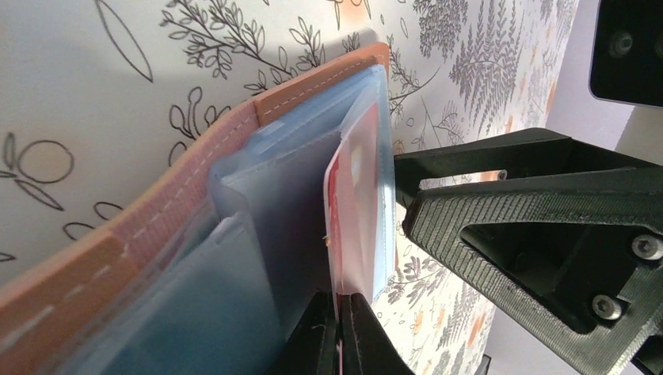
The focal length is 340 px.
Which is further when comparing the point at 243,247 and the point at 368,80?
the point at 368,80

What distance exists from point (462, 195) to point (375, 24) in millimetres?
63

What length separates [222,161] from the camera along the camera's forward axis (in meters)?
0.075

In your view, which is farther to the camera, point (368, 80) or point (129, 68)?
point (368, 80)

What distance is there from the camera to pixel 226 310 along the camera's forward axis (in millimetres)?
78

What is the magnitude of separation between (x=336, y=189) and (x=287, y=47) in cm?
3.8

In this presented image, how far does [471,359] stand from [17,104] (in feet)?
1.786

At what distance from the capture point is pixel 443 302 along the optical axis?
27.0 cm

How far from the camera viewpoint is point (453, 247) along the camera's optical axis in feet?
0.338

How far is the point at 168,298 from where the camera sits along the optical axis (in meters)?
0.067

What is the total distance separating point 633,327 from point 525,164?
2.55 inches

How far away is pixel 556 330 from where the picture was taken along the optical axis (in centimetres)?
10.4

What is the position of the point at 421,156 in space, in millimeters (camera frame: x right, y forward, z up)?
(34, 131, 12)

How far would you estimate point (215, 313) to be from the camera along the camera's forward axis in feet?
0.249

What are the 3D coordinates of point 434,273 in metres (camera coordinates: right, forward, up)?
(0.070, 0.233, -0.059)

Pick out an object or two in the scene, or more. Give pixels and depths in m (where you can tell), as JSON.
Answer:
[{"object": "red credit card", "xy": [352, 213]}, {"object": "tan card holder", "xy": [313, 85], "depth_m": 0.094}]

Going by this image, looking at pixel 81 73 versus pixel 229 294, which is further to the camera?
pixel 229 294

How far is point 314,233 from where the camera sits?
10.2 cm
